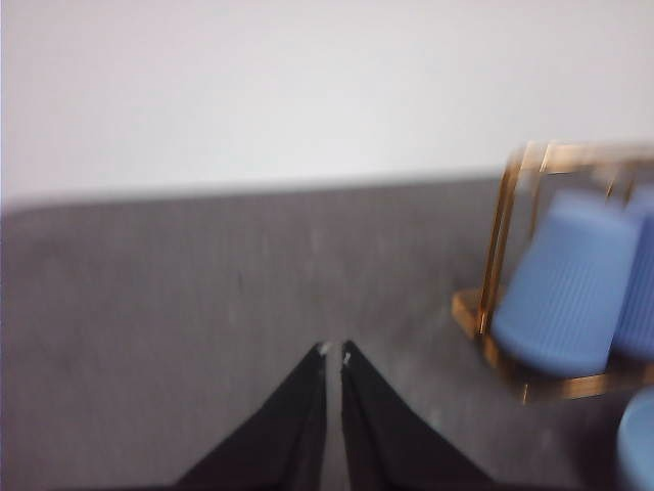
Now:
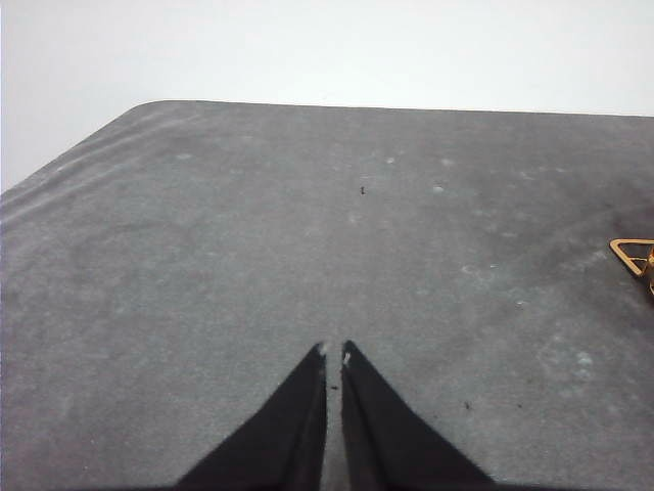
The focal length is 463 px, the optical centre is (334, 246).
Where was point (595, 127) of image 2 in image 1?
[435, 188]
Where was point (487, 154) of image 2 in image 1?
[350, 228]
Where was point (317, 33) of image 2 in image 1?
[179, 130]
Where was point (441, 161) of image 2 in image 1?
[311, 241]
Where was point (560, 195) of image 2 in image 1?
[411, 262]
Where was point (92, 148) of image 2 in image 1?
out of view
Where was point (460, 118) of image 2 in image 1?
[324, 192]
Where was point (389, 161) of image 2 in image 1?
[264, 247]
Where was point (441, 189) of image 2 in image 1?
[313, 271]
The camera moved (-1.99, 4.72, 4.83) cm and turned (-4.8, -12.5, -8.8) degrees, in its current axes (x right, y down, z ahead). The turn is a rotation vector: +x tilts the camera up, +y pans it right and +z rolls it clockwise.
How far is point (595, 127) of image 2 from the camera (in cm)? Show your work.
Same point in image 1: (435, 188)
Lens distortion: small
Without the rotation = (435, 188) rotated by (4.8, 12.5, 8.8) degrees = (562, 168)
Parallax in y = 168 - 127 = 41 px
Pixels from centre = 168 - 246 = -78 px
Depth = (focal length * move down - pixels from centre * move ahead) / parallax = (463 * 4.72 - (-78) * 4.83) / 41 = (2185.36 - (-376.74)) / 41 = 2562.1 / 41 = 62.5 cm
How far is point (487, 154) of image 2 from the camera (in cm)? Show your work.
Same point in image 1: (350, 228)
Lens distortion: small
Without the rotation = (350, 228) rotated by (4.8, 12.5, 8.8) degrees = (459, 198)
Parallax in y = 198 - 154 = 44 px
Pixels from centre = 198 - 246 = -48 px
Depth = (focal length * move down - pixels from centre * move ahead) / parallax = (463 * 4.72 - (-48) * 4.83) / 44 = (2185.36 - (-231.84)) / 44 = 2417.2 / 44 = 54.9 cm
